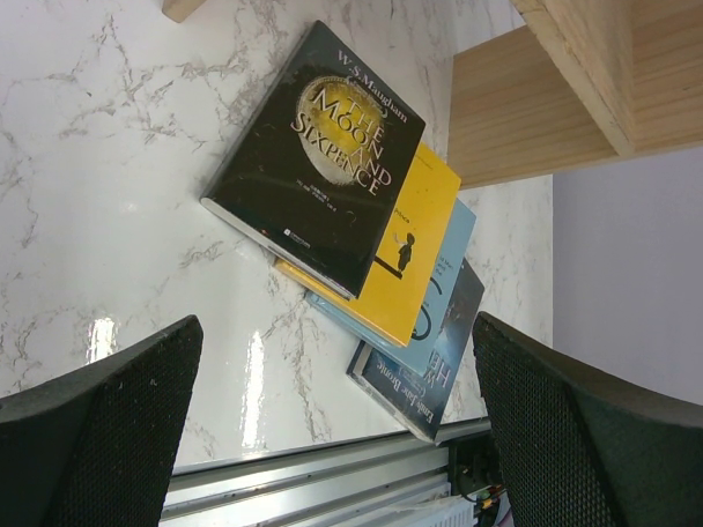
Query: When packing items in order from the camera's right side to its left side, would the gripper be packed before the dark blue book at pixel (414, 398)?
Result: No.
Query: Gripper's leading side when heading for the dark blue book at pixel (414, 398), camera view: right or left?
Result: Right.
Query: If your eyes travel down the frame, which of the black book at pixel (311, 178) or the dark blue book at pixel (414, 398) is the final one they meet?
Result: The dark blue book.
